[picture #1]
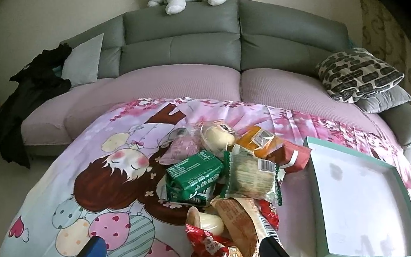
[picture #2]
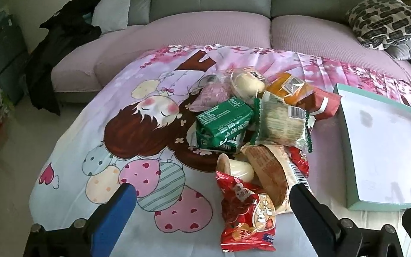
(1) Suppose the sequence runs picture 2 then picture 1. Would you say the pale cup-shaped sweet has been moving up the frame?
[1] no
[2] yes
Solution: 1
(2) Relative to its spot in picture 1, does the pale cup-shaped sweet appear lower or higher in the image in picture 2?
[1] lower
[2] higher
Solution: 2
